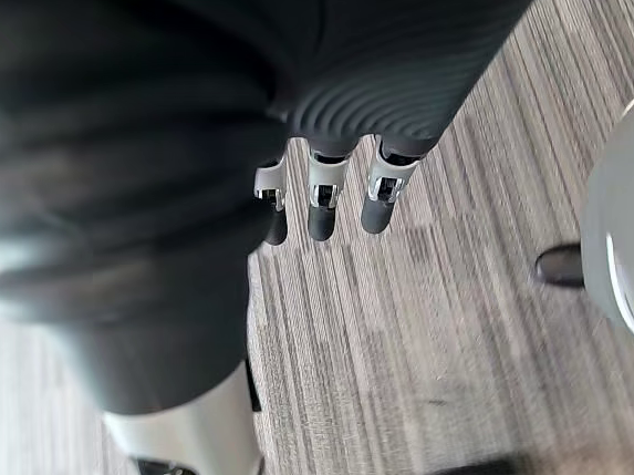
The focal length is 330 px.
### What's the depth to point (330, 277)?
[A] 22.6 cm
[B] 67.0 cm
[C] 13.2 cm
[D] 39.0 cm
[B] 67.0 cm

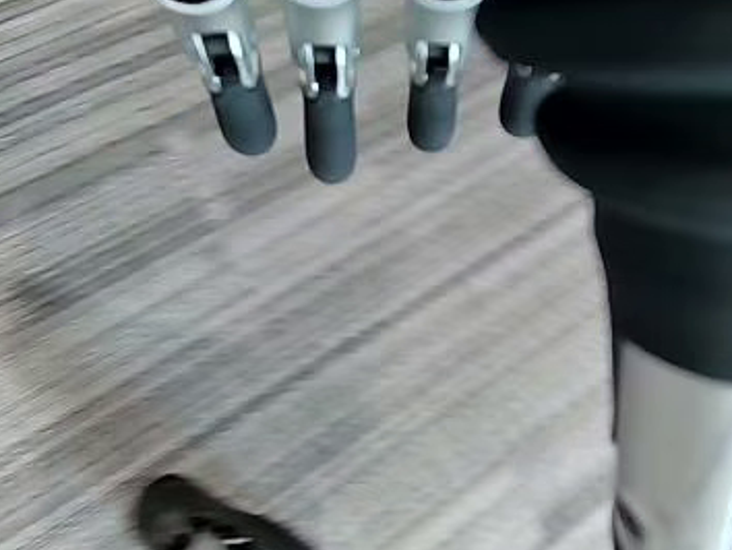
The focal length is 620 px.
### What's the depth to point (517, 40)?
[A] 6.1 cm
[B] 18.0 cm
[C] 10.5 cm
[A] 6.1 cm

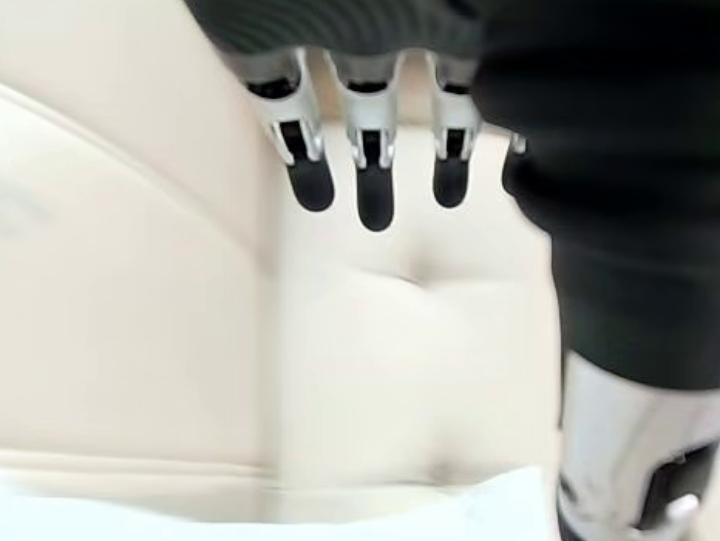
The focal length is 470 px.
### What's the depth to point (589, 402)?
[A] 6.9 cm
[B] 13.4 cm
[A] 6.9 cm

